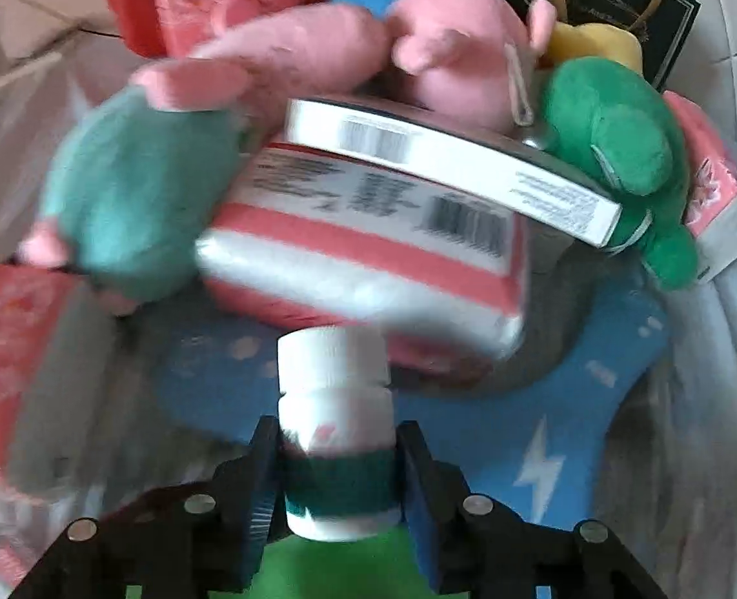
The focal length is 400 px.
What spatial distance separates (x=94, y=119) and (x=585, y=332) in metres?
0.23

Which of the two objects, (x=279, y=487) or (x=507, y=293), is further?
(x=507, y=293)

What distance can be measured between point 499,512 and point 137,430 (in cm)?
13.9

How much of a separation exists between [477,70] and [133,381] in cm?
20.6

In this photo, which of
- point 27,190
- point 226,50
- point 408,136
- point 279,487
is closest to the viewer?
point 279,487

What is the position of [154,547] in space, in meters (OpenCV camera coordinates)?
(-0.039, 0.045, 0.055)

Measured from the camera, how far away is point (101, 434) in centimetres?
13.3

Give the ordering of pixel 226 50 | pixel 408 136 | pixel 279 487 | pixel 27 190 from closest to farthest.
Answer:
pixel 279 487 < pixel 408 136 < pixel 226 50 < pixel 27 190

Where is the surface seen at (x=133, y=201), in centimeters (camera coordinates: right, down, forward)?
(-7.9, -3.5, 11.6)

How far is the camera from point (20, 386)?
0.09 m

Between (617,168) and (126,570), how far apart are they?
0.20m

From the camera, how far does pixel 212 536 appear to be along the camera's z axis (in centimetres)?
6.4

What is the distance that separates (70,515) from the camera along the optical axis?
11.2 cm

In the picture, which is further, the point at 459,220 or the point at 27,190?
the point at 27,190

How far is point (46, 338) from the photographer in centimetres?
10.3

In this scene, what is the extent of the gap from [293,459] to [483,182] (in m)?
0.10

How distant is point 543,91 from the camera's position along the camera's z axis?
171 mm

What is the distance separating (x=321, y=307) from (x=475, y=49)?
0.13m

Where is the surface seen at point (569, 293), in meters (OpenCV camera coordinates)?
(0.107, -0.005, 0.193)

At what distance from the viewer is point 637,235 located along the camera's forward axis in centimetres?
17.6

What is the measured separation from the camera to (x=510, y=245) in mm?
138

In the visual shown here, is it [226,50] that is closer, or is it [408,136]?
[408,136]

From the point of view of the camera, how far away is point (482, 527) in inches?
2.65
